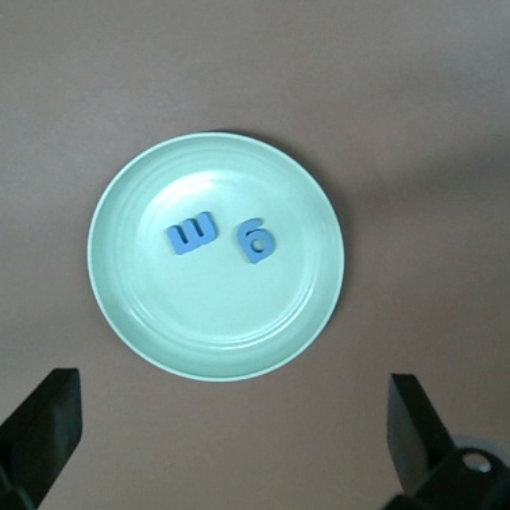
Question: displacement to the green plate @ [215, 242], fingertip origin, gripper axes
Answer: Measured from the fingertips in the gripper frame, the green plate lies 3.3 cm to the left, 0.6 cm up and 26.0 cm forward.

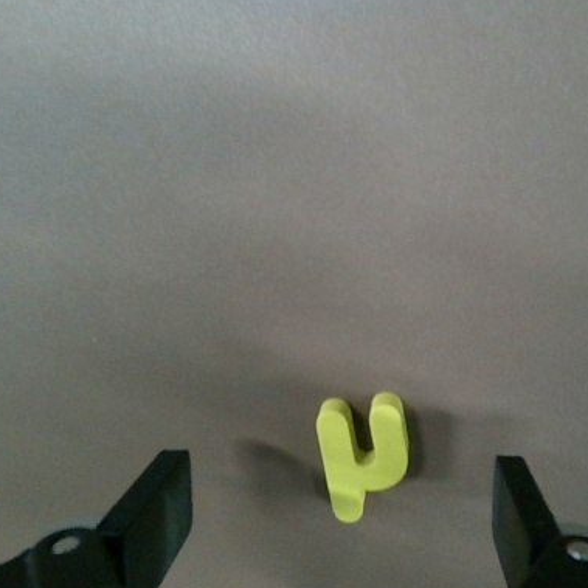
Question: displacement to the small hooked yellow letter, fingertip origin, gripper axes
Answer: Measured from the fingertips in the gripper frame, the small hooked yellow letter lies 0.3 cm to the right, 0.7 cm up and 0.3 cm back.

